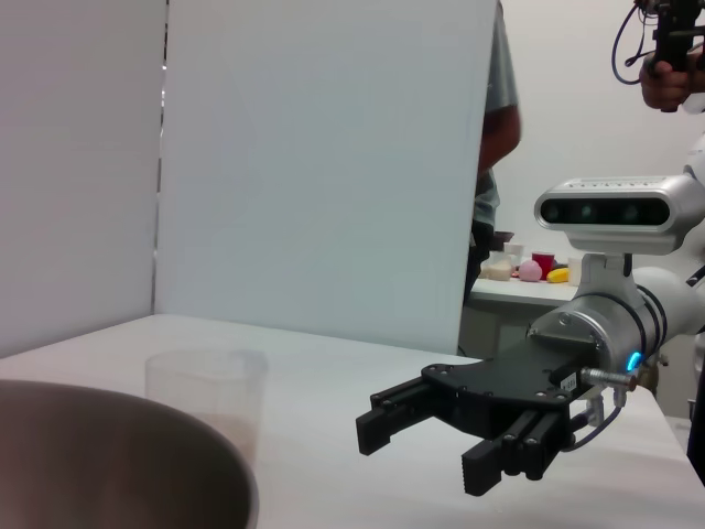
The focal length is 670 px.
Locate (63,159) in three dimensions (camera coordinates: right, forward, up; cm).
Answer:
(-27.9, 67.1, 10.7)

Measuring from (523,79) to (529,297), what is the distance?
885 mm

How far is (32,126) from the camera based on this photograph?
62.6cm

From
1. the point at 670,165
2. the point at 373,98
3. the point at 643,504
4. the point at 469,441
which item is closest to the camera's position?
the point at 643,504

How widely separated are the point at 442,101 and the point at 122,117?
1.161 feet

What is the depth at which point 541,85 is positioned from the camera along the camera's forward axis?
2422 millimetres

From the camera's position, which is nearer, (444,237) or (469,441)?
(469,441)

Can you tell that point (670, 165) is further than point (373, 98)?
Yes

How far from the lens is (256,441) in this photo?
47.9cm

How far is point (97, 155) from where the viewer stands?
2.353 ft

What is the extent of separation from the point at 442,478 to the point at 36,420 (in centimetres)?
25.0

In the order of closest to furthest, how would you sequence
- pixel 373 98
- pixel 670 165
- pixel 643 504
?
pixel 643 504
pixel 373 98
pixel 670 165

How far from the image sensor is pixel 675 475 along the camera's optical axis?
1.553ft

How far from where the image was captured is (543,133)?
8.036 feet

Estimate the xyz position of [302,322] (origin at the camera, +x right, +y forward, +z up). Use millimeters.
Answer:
(-52, 821, -68)

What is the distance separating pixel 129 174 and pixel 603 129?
203.2cm

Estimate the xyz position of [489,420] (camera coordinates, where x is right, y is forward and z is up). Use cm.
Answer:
(6.6, 30.8, -7.0)

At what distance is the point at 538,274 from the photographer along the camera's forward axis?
7.397ft

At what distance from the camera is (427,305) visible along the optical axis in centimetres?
78.2

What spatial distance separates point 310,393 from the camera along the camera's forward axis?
0.589 metres

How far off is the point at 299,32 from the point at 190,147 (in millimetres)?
189

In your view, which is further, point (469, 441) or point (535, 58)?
point (535, 58)

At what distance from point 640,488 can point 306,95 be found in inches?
21.02
